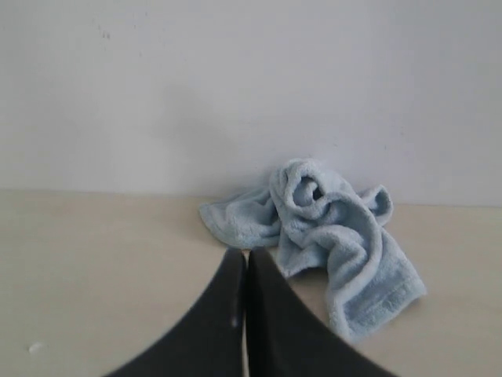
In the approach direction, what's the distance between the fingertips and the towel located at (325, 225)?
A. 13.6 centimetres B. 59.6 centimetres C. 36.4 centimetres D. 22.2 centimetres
C.
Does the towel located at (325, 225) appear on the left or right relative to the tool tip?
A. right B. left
A.
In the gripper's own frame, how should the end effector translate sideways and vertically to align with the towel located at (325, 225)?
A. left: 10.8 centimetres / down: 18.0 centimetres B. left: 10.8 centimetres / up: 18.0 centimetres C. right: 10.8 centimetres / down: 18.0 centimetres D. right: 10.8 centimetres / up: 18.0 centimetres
C.
